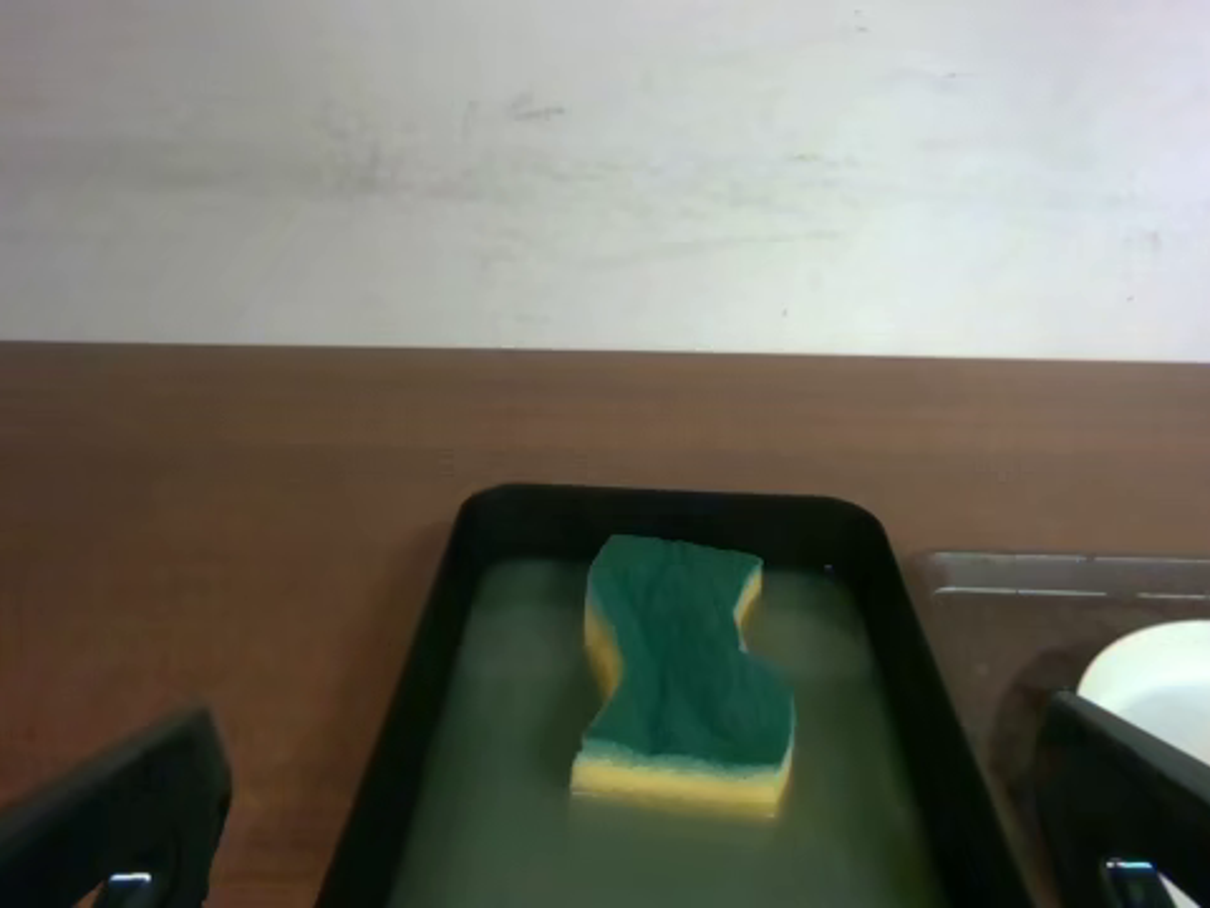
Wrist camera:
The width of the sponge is 7.4 centimetres.
